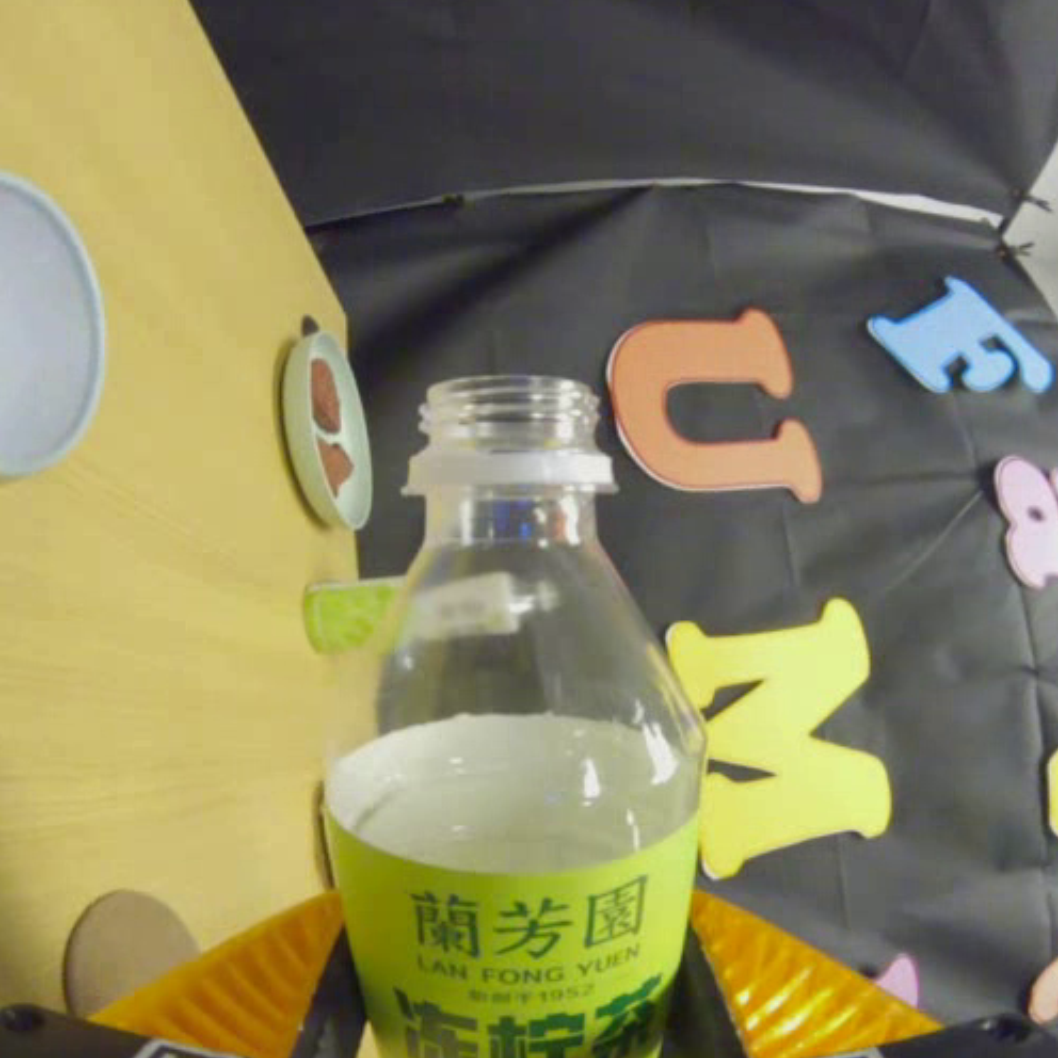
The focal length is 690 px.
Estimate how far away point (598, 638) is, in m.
0.098
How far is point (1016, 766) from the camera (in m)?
0.711
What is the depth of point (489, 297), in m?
0.810
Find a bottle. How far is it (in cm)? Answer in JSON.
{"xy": [515, 792], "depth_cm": 8.8}
